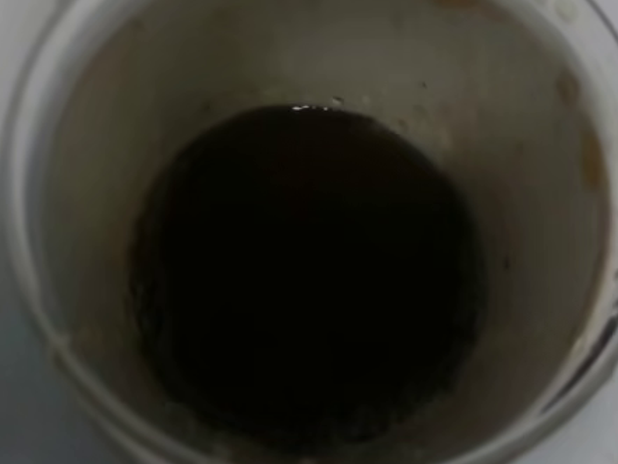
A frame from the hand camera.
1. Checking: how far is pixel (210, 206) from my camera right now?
7 in
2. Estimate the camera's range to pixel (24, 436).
7 in
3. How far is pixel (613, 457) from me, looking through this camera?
8 in
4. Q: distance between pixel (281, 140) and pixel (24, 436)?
3 in
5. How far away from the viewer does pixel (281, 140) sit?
7 in
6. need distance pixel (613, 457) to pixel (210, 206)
4 in
